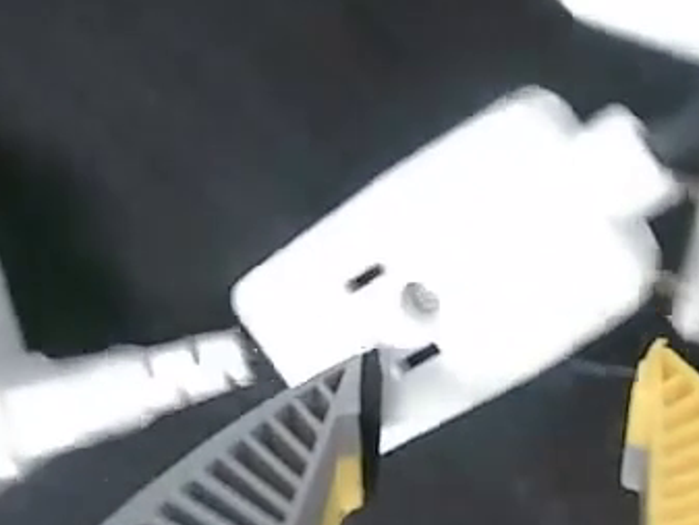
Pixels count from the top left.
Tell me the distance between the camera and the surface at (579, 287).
107 millimeters
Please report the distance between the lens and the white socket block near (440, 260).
113 millimeters
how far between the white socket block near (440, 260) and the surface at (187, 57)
50 millimeters
